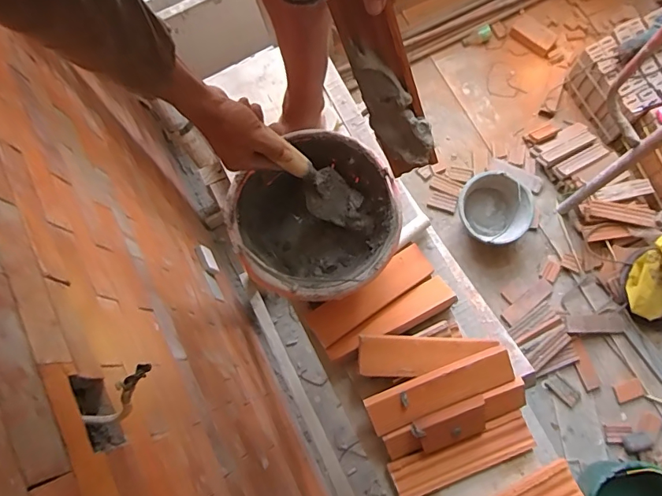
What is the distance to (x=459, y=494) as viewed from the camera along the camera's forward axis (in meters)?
0.68

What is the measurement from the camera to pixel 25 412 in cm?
47.4

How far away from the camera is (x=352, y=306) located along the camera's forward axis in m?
0.73

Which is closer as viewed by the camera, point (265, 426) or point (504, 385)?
point (504, 385)

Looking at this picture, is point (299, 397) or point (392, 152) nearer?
point (392, 152)

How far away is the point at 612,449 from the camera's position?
5.026 ft

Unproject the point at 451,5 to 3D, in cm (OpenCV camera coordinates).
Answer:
(57.0, -114.0, 207.5)

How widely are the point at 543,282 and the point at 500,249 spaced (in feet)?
0.69

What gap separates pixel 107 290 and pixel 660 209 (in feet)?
6.28

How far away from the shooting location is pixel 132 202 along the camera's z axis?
1.14 m

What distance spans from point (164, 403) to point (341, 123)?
58.4cm

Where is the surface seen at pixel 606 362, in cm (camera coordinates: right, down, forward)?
(104.7, 43.6, 163.6)

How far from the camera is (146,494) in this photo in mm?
589

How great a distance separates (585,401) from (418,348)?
49.93 inches

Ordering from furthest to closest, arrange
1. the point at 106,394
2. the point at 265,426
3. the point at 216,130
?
the point at 265,426, the point at 106,394, the point at 216,130

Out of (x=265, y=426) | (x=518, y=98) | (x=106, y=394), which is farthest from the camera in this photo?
(x=518, y=98)

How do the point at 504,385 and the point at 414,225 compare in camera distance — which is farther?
the point at 414,225

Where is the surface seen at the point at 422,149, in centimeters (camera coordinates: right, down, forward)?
(11.2, -12.0, 54.3)

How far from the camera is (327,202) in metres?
0.71

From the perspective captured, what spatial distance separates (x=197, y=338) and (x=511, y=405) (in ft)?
2.38

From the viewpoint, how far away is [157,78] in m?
0.45

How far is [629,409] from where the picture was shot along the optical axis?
5.116ft

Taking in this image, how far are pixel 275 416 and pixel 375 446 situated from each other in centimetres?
74.9
